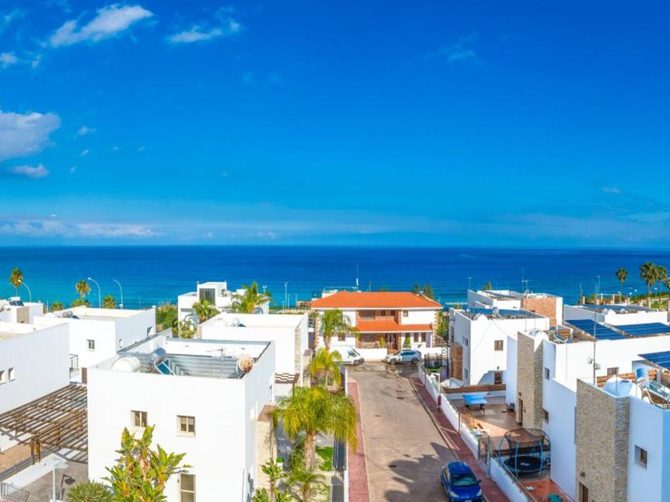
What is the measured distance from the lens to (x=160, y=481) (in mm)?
19974

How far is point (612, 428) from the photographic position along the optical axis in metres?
19.7

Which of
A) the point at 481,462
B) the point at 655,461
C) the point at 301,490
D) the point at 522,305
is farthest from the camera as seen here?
the point at 522,305

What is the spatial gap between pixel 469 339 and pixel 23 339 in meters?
25.1

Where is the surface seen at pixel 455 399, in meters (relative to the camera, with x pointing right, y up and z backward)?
(7.37, -9.09, -38.26)

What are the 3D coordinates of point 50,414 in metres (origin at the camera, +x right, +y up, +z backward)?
(-12.41, -7.18, -28.39)

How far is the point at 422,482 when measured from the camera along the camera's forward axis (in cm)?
2629

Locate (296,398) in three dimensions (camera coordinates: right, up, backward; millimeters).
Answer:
(-1497, -5904, -25345)

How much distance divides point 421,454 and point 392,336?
94.0 feet

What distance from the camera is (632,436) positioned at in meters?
19.3

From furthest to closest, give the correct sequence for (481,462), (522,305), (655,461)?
(522,305) > (481,462) > (655,461)

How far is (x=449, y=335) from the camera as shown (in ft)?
155

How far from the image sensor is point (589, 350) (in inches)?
1122

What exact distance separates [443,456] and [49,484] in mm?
16936

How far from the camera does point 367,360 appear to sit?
178 ft

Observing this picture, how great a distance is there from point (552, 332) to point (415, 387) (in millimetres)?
13290

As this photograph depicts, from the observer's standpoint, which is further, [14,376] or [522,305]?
[522,305]

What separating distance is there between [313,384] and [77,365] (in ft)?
50.3

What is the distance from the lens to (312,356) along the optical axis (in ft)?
137

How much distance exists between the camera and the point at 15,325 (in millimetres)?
34673

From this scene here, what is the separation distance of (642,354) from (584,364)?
2494 mm

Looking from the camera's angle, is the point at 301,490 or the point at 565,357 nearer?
the point at 301,490

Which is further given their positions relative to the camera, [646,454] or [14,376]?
[14,376]
